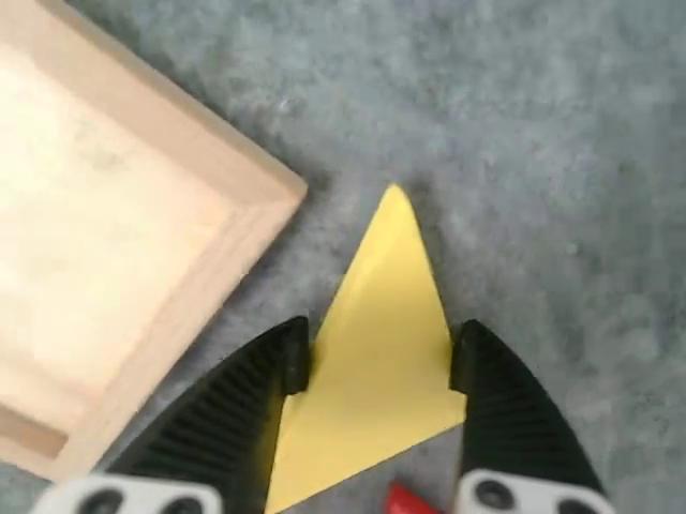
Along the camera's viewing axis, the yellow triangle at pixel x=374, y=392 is 12.1 centimeters out.
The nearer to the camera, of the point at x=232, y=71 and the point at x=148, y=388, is the point at x=232, y=71.
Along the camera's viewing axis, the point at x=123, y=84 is 8.9 centimeters out.
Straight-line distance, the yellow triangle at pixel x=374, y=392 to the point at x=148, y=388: 5.7 centimeters.
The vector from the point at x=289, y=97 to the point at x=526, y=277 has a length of 6.8 centimeters.
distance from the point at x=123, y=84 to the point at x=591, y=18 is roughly 8.7 centimeters
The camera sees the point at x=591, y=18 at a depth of 9.0 centimeters.
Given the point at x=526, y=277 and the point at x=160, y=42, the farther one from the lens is the point at x=526, y=277.
